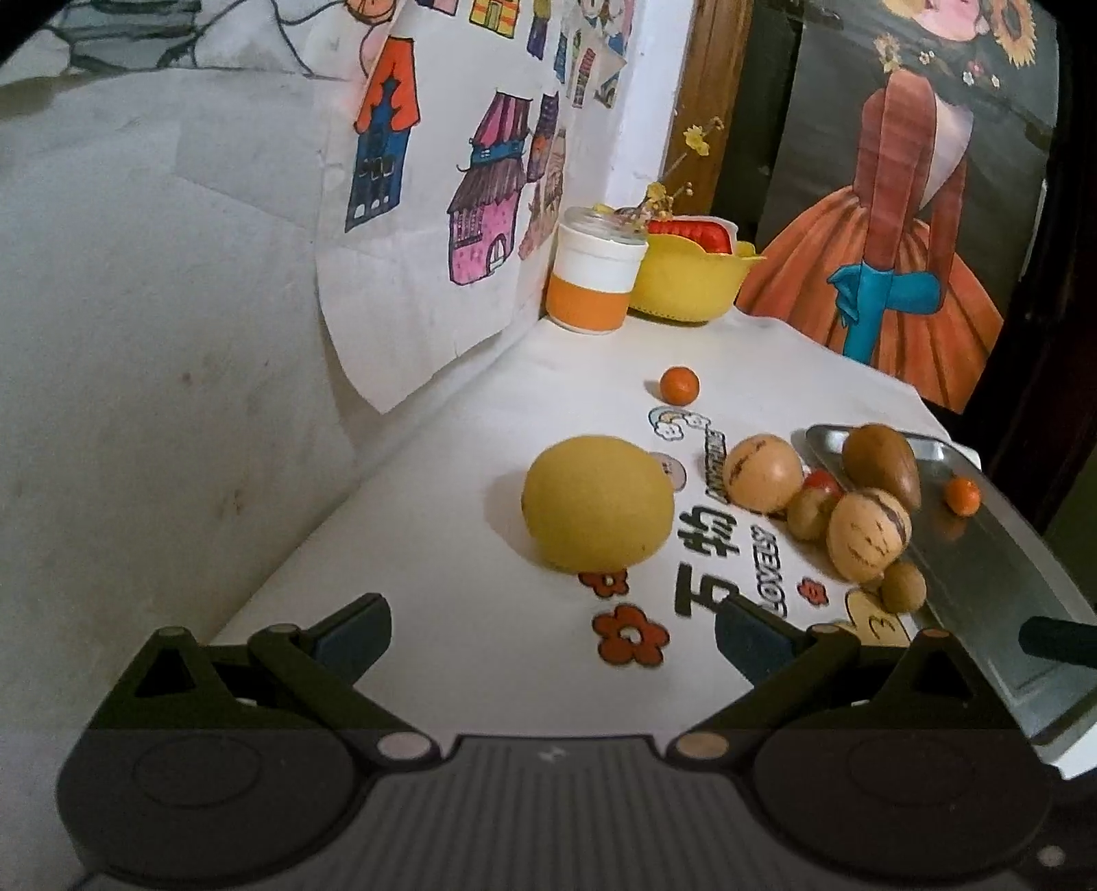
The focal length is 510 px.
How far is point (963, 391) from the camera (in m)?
0.832
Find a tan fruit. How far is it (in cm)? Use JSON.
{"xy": [763, 471], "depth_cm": 26.0}
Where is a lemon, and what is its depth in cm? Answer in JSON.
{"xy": [596, 496], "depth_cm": 18.7}
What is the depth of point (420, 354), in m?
0.225
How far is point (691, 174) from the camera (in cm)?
58.9
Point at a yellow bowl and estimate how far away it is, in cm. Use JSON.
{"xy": [683, 283], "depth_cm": 48.6}
